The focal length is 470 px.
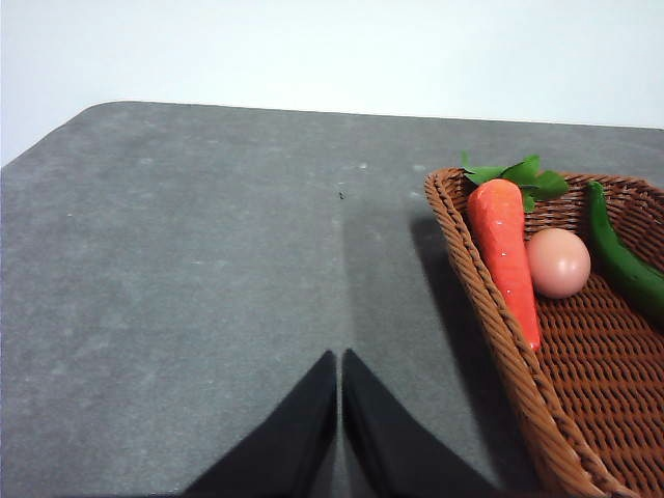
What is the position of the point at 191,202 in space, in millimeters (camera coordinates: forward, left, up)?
(444, 140, 44)

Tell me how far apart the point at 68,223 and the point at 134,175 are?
0.335 feet

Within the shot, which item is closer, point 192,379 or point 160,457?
point 160,457

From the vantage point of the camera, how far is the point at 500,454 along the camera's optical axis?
9.42 inches

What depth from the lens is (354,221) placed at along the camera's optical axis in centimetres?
43.5

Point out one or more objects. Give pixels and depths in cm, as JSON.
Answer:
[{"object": "red-orange carrot", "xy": [507, 250], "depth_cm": 31.5}, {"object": "green pepper", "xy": [628, 265], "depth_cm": 33.5}, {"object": "pinkish egg", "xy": [559, 263], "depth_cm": 31.1}, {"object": "brown wicker basket", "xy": [498, 354], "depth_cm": 21.9}]

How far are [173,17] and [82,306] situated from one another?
476 mm

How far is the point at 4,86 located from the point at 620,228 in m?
0.791

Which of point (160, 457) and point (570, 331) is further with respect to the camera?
point (570, 331)

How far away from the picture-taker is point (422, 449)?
0.076 meters

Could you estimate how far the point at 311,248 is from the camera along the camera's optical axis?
39.1 cm

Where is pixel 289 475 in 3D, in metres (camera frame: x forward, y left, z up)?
(0.070, 0.007, -0.034)

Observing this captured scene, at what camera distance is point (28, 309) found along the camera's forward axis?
0.307 metres

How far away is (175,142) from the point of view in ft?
1.876

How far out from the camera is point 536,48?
0.670 m

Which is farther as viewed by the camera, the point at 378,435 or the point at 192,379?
the point at 192,379

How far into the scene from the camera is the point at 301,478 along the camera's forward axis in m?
0.074

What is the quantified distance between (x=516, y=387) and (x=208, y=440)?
15.0 centimetres
